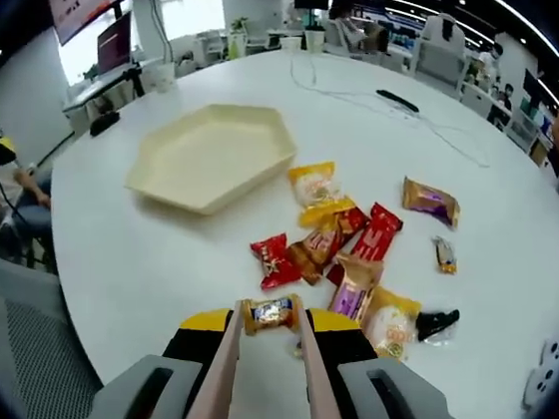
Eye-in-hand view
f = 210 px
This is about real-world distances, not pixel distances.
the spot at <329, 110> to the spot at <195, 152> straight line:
24.6 centimeters.
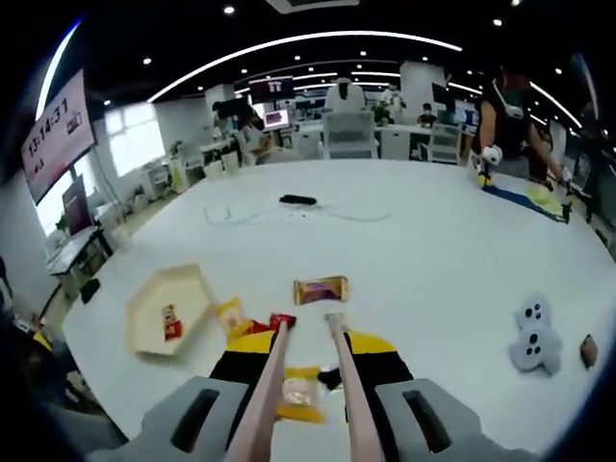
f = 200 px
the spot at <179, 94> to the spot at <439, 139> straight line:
633.5 centimeters.
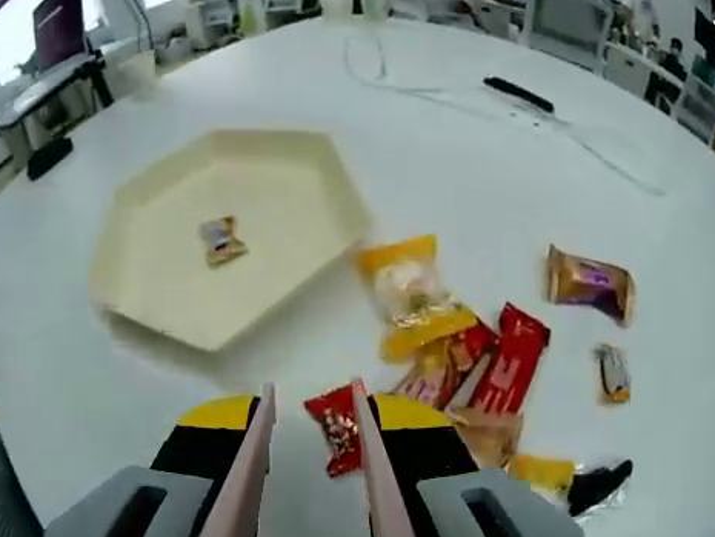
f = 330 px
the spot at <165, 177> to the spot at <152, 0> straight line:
487.6 centimeters.
